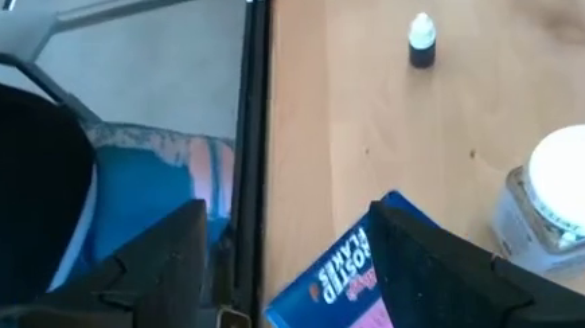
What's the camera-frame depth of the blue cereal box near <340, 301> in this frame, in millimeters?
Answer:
167
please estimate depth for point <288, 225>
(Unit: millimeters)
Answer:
321
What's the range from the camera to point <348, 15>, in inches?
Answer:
15.3
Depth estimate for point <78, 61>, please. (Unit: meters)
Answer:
1.742
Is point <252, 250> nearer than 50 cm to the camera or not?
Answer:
Yes
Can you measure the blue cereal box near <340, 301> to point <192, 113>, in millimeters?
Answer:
1357
